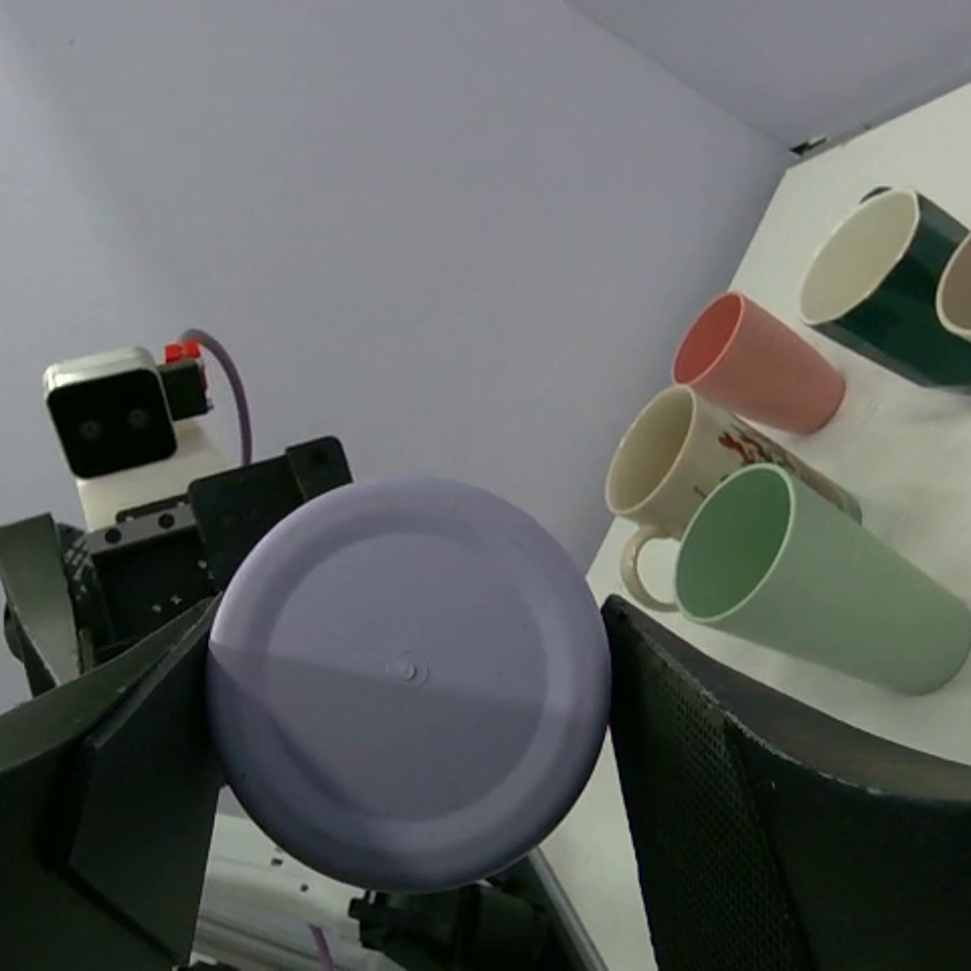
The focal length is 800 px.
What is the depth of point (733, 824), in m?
0.079
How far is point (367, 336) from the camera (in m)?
0.816
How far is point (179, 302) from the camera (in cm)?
78.2
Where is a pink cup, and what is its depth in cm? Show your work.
Pixel: (739, 355)
Edges: (690, 327), (836, 410)
Size in pixels = √((836 - 690)² + (410 - 327)²) = 168 px
Actual size ≈ 12.1 cm
Depth = focal length · actual size / size in pixels = 800 · 12.1 / 168 = 57.6 cm
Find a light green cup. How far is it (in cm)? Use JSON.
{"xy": [779, 571], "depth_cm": 35.6}
